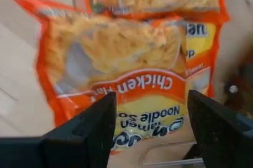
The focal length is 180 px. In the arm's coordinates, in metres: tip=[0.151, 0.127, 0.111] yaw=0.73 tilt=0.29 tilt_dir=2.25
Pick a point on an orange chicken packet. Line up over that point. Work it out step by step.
Orange chicken packet: pixel (123, 69)
Going straight down, the gripper lands at: (147, 89)
Error right in the picture ≈ -0.019 m
Error up in the picture ≈ 0.017 m
Picture right, in the arm's axes = (cos(yaw), sin(yaw)) = (cos(0.73), sin(0.73)) = (0.745, 0.667)
Picture up, in the arm's axes = (-sin(yaw), cos(yaw)) = (-0.667, 0.745)
Move = error right × picture right + error up × picture up = -0.019 × (0.745, 0.667) + 0.017 × (-0.667, 0.745) = (-0.025, 0.000) m
Target = tip + move = (0.151, 0.127) + (-0.025, 0.000) = (0.126, 0.127) m
Distance to move = √((-0.025)² + 0.000²) = 0.025 m
Already lined up (within 0.02 m)? 0.025 ≥ 0.02, so no
